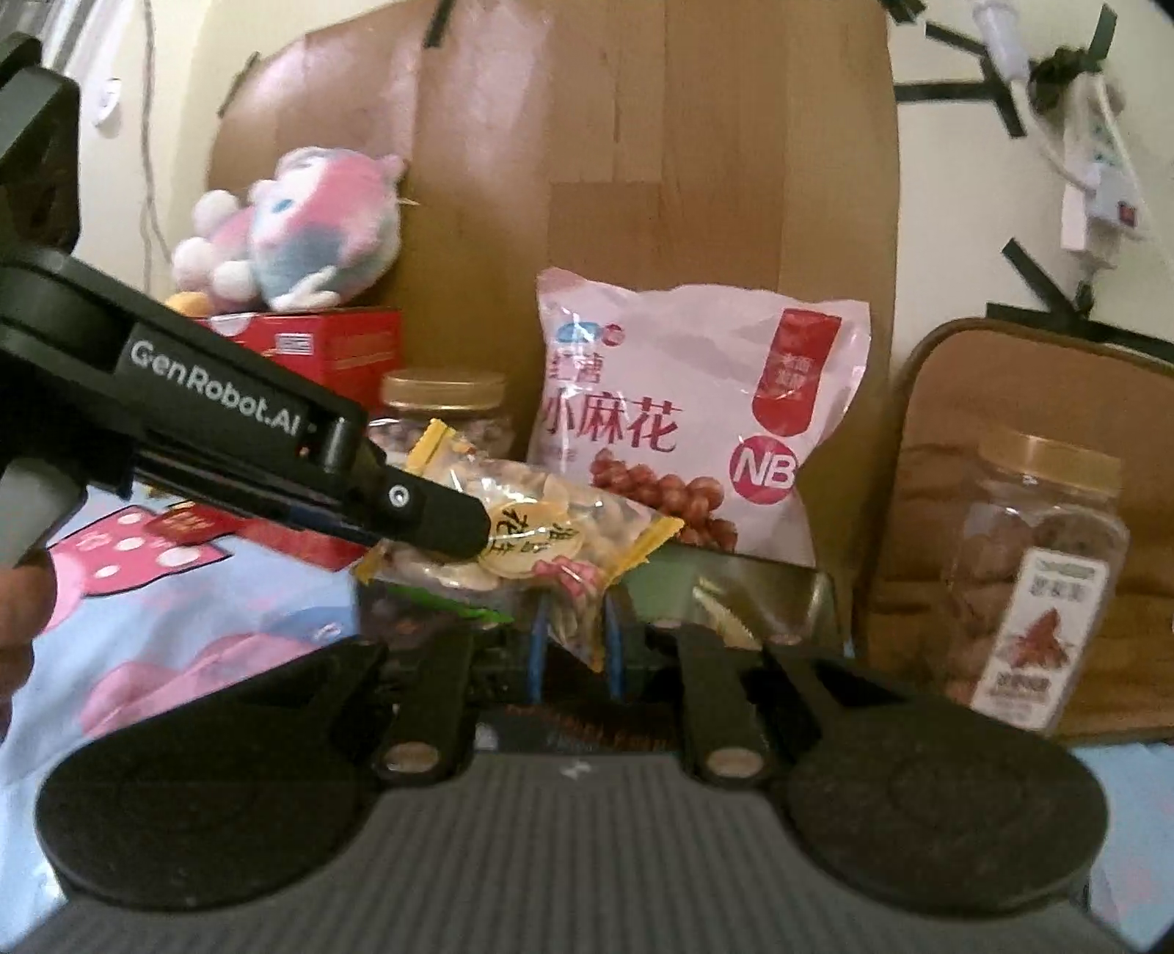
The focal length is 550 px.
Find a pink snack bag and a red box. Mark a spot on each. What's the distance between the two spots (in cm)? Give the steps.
Pink snack bag: at (690, 402), depth ≈ 32.5 cm
Red box: at (344, 349), depth ≈ 35.6 cm
Gap across the image ≈ 23.6 cm
Depth gap = 35.6 − 32.5 = 3.1 cm
Straight-line distance = √(gap across the image² + depth gap²) = √(23.6² + 3.1²) = 23.8 cm
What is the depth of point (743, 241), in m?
0.342
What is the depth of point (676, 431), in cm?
32.3
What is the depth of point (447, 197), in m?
0.414
